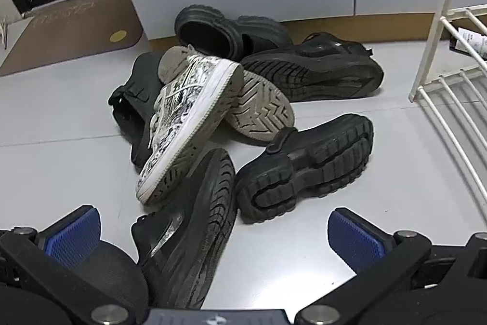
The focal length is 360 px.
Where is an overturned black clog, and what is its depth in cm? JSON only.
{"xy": [308, 166], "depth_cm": 55.6}
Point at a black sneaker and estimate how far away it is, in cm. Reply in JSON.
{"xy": [192, 223], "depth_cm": 51.3}
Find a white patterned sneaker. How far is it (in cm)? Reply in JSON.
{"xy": [183, 117], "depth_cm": 59.6}
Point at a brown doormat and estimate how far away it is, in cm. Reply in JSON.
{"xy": [67, 31], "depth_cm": 116.3}
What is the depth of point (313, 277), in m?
0.52
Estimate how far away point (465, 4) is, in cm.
65.6
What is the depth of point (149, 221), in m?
0.53
